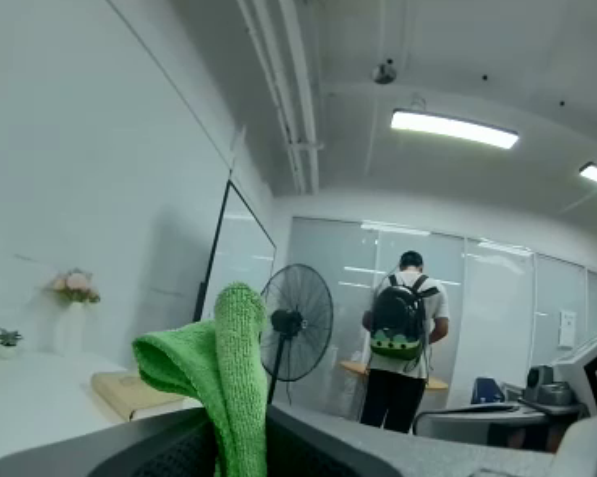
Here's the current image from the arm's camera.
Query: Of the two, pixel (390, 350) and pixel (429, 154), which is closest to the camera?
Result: pixel (390, 350)
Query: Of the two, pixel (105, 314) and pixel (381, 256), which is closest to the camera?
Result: pixel (105, 314)
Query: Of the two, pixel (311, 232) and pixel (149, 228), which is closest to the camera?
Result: pixel (149, 228)
